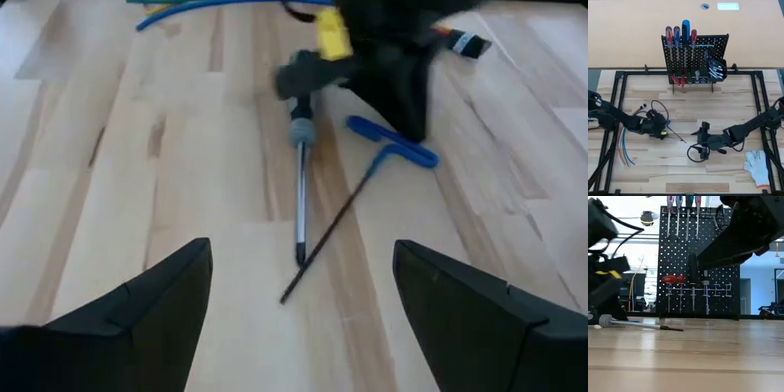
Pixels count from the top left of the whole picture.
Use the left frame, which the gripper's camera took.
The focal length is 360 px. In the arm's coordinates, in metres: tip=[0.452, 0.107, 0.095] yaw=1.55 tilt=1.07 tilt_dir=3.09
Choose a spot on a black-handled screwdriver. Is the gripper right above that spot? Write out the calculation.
Black-handled screwdriver: at (299, 160)
Going straight down, the gripper lands at: (280, 355)
Error right in the picture: about 0.015 m
Error up in the picture: about 0.134 m
Picture right, in the arm's axes = (cos(yaw), sin(yaw)) = (cos(1.55), sin(1.55)) = (0.021, 1.000)
Picture up, in the arm's axes = (-sin(yaw), cos(yaw)) = (-1.000, 0.021)
Move = error right * picture right + error up * picture up = 0.015 * (0.021, 1.000) + 0.134 * (-1.000, 0.021) = (-0.134, 0.018) m
Goal = tip + move = (0.452, 0.107) + (-0.134, 0.018) = (0.318, 0.125) m
Distance to move = sqrt((-0.134)^2 + 0.018^2) = 0.135 m
Lined up (within 0.02 m)? 0.135 >= 0.02, so no
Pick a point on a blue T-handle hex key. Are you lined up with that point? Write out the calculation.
Blue T-handle hex key: at (388, 144)
Going straight down, the gripper lands at: (280, 355)
Error right in the picture: about 0.090 m
Error up in the picture: about 0.161 m
Picture right, in the arm's axes = (cos(yaw), sin(yaw)) = (cos(1.55), sin(1.55)) = (0.021, 1.000)
Picture up, in the arm's axes = (-sin(yaw), cos(yaw)) = (-1.000, 0.021)
Move = error right * picture right + error up * picture up = 0.090 * (0.021, 1.000) + 0.161 * (-1.000, 0.021) = (-0.159, 0.093) m
Goal = tip + move = (0.452, 0.107) + (-0.159, 0.093) = (0.293, 0.200) m
Distance to move = sqrt((-0.159)^2 + 0.093^2) = 0.184 m
Lined up (within 0.02 m)? 0.184 >= 0.02, so no
